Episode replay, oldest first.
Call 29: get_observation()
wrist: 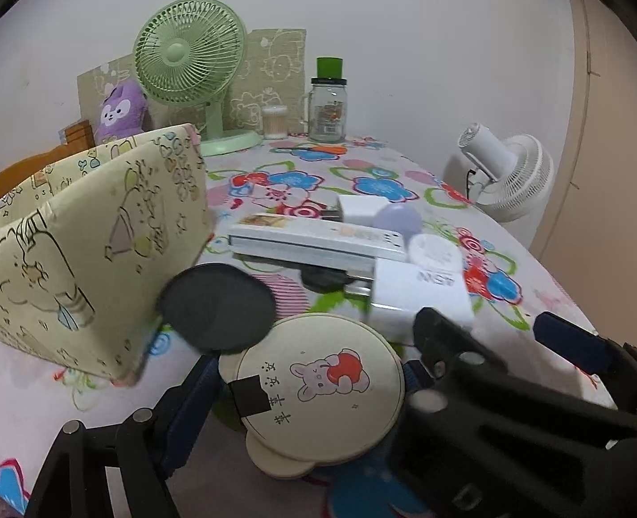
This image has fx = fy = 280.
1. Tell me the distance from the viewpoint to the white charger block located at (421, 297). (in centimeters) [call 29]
approximately 13.3 cm
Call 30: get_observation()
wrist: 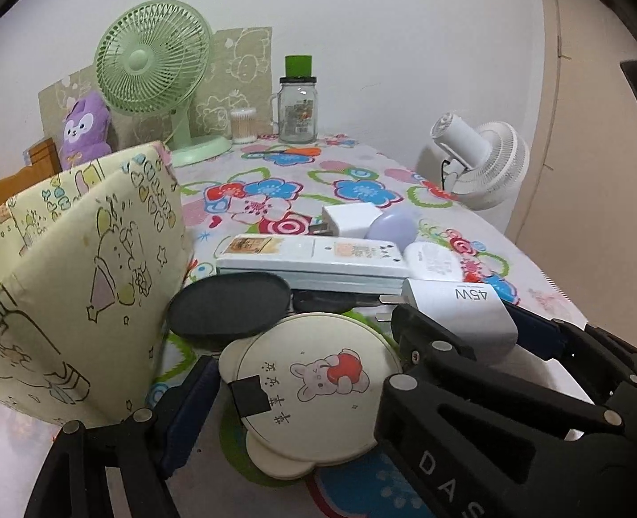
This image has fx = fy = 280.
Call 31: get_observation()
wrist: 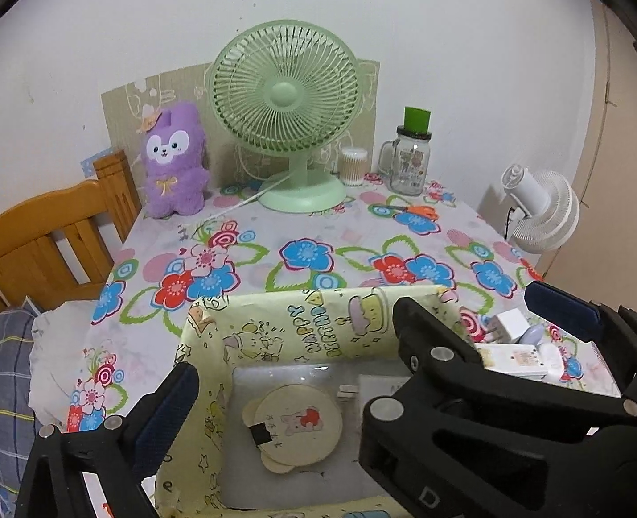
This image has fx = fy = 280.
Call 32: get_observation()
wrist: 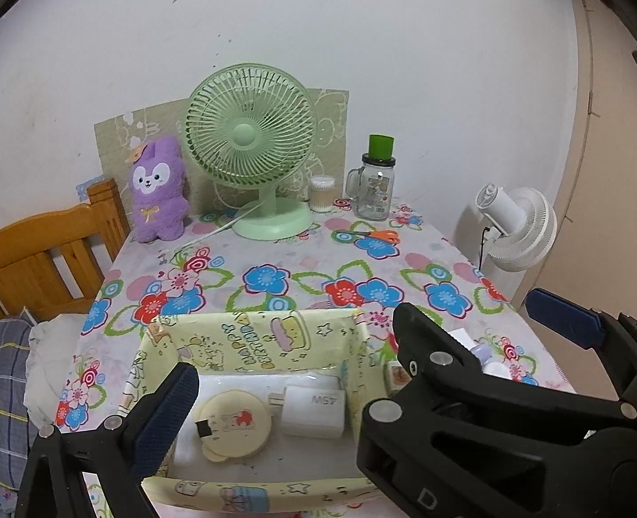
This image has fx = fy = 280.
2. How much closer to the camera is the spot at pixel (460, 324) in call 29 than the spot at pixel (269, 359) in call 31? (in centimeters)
9.9 cm
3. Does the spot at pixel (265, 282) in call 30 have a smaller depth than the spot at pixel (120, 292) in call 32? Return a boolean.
true
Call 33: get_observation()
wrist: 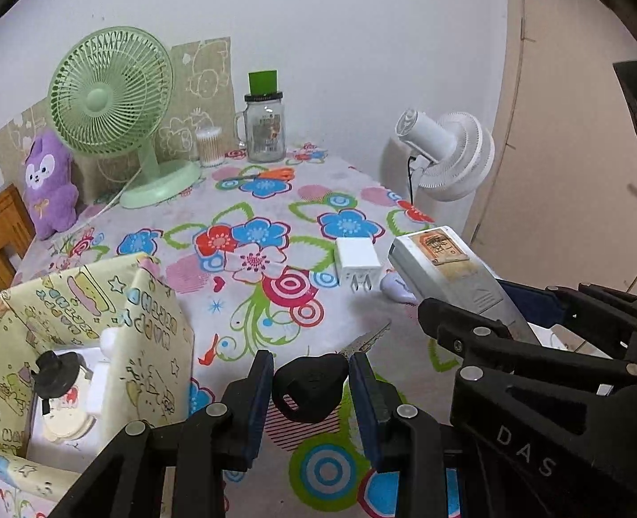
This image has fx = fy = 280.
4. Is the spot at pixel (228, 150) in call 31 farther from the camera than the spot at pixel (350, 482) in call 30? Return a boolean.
true
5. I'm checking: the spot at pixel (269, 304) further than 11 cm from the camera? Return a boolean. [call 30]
true
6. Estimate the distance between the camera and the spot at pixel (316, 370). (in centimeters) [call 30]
approximately 10.9 cm
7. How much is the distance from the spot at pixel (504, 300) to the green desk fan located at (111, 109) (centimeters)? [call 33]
approximately 46.2 cm
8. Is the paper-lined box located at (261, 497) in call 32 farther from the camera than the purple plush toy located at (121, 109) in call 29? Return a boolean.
false
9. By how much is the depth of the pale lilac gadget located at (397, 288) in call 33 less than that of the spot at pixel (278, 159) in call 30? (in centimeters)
16.2 cm
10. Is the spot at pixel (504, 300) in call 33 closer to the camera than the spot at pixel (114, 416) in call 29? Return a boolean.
false
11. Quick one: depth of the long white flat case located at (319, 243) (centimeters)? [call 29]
approximately 17.4 cm
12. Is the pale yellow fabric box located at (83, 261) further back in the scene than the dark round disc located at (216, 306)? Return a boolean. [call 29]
false
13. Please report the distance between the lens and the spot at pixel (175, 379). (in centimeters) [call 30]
approximately 12.0 cm
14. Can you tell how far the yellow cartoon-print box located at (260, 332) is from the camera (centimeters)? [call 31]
approximately 19.9 cm
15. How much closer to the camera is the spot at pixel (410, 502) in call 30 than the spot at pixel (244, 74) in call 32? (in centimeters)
24.8 cm
